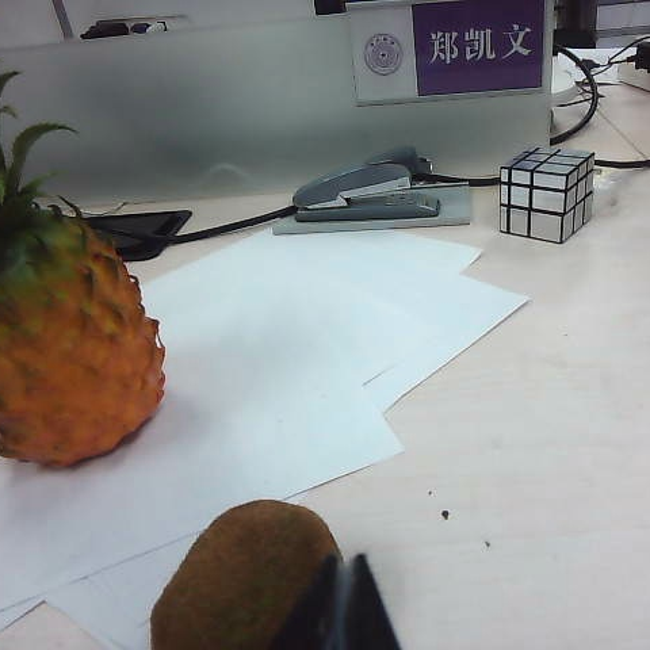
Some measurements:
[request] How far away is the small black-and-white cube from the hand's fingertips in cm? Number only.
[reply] 43.1
